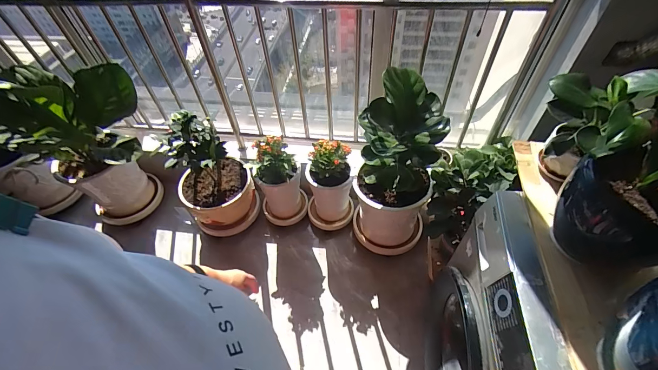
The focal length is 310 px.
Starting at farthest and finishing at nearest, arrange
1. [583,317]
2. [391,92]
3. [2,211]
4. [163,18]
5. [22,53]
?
[22,53]
[163,18]
[391,92]
[583,317]
[2,211]

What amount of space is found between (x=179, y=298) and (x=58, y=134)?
1.714m

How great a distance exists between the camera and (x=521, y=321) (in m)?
0.587

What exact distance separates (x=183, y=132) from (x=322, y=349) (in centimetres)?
106.1

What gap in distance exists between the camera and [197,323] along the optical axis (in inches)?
8.81

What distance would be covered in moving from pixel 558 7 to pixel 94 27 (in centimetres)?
178.0

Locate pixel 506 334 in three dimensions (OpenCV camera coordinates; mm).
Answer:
(349, 294, 620)

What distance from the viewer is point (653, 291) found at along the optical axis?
16.95 inches

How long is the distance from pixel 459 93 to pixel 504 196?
2.874 ft

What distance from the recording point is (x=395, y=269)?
147.9 centimetres

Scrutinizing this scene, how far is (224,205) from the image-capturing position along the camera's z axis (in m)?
1.497

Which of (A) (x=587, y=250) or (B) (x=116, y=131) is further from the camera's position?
(B) (x=116, y=131)

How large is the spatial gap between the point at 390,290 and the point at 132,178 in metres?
1.608

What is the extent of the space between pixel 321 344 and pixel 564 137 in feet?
3.778

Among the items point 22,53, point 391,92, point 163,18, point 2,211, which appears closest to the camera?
point 2,211

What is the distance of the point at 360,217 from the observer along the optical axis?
61.14 inches

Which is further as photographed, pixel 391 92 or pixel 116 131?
pixel 116 131

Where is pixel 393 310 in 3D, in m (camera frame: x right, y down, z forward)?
(0.286, 0.556, 1.388)

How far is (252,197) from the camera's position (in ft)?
5.491

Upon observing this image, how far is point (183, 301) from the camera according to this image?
0.761 ft

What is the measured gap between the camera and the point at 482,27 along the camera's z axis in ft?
3.347

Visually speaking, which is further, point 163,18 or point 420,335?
point 163,18

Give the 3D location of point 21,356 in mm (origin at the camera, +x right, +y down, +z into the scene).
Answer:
(-146, 82, 150)
